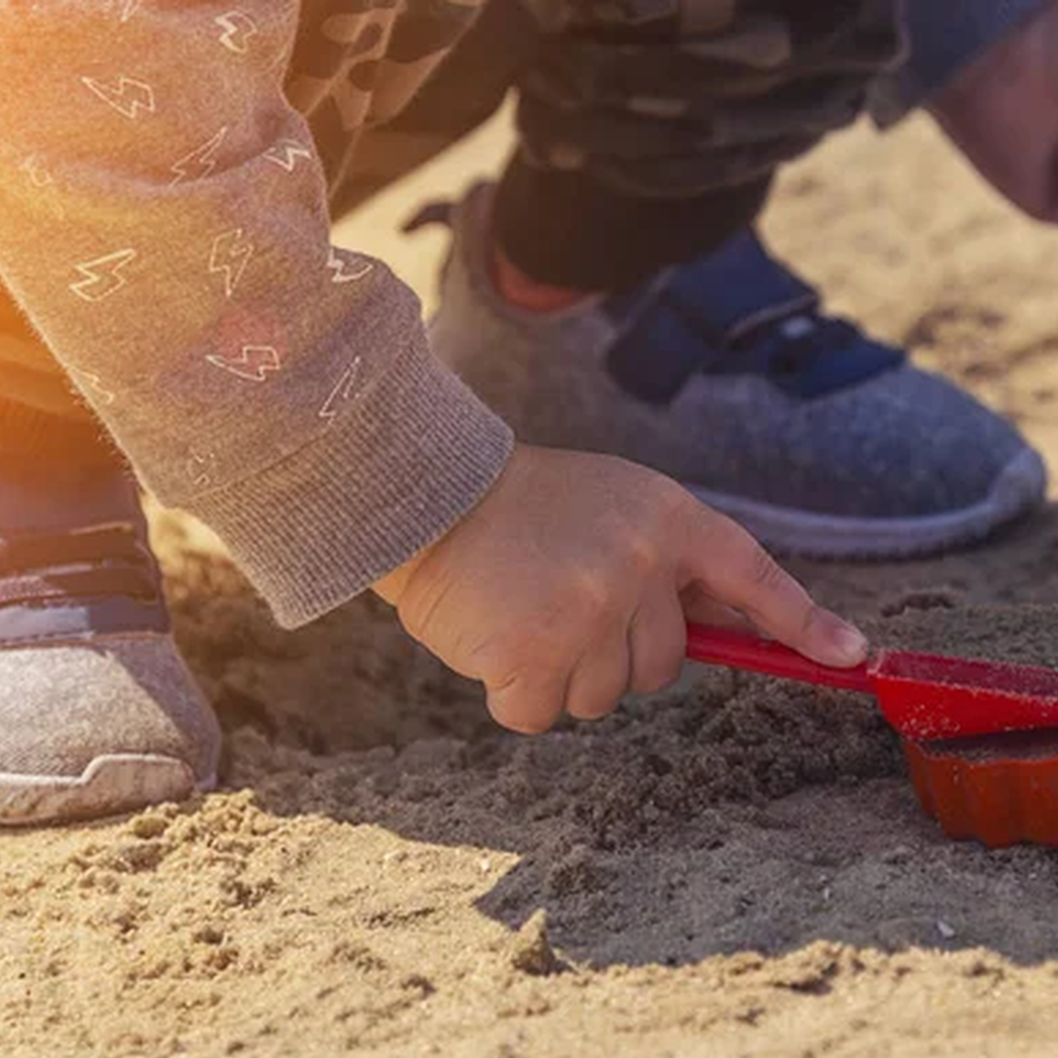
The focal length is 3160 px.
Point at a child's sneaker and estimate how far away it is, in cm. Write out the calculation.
Position in the image: (744, 400)
Endpoints: (444, 296), (1040, 498)
Size in pixels = sqrt((1040 - 444)**2 + (498 - 296)**2) = 629 px
Physical size ~ 16.5 cm
Depth = focal length * physical size / size in pixels = 3160 * 16.5 / 629 = 82.9 cm
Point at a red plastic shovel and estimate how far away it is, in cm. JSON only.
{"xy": [939, 690], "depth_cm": 62.3}
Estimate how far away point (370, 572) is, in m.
0.609
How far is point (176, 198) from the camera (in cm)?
58.8
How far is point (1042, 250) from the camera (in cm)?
105.3
